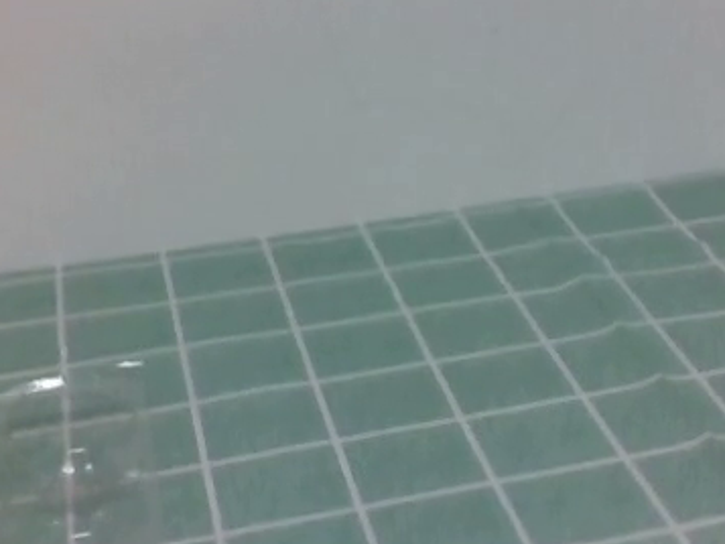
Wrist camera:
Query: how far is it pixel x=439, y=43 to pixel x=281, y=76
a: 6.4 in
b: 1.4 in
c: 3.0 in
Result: c: 3.0 in
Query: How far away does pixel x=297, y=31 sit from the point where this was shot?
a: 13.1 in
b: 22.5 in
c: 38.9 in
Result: b: 22.5 in
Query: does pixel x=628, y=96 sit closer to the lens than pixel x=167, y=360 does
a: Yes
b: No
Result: b: No
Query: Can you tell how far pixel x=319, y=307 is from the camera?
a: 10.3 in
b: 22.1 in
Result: b: 22.1 in
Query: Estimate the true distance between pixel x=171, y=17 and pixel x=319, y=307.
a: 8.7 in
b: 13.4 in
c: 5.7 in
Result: c: 5.7 in
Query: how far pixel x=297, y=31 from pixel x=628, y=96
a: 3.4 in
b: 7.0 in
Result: b: 7.0 in
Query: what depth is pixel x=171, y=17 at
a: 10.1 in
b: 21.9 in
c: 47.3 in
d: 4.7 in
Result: b: 21.9 in
